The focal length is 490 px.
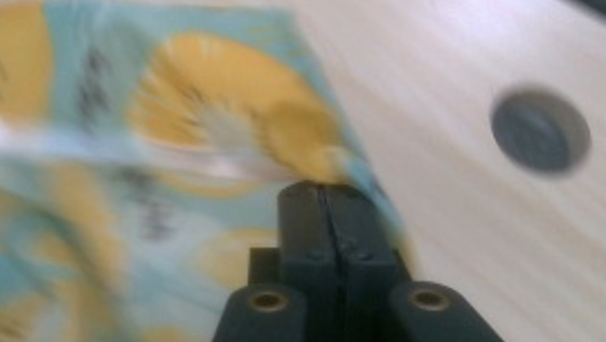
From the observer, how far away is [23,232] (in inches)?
7.29

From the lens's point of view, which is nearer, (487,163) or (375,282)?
(375,282)

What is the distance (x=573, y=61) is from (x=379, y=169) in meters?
0.13

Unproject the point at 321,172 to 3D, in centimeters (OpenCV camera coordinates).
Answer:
(0.4, 0.0, 12.2)

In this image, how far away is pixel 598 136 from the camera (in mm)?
257

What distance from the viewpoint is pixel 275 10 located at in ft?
0.88

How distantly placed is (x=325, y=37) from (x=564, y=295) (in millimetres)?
169

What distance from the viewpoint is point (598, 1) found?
1.19m

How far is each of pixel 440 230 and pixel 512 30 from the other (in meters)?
0.13

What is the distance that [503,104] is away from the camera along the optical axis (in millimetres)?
259

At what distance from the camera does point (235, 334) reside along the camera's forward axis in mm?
63

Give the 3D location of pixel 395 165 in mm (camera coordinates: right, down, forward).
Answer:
(44, -2, 238)

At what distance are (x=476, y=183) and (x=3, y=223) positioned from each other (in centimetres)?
20.9

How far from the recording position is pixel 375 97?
0.25 metres

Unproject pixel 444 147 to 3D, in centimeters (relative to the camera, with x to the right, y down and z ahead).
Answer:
(6.9, -1.1, 24.5)

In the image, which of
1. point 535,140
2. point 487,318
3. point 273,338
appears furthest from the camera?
point 535,140

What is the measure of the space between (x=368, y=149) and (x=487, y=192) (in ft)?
0.20

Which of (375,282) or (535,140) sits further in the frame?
(535,140)

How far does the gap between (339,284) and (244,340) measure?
24 millimetres

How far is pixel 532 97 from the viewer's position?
0.863ft

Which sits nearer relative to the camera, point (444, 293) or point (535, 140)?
point (444, 293)

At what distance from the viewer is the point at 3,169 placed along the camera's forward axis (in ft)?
0.64

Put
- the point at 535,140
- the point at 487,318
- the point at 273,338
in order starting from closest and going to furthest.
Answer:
the point at 273,338 < the point at 487,318 < the point at 535,140
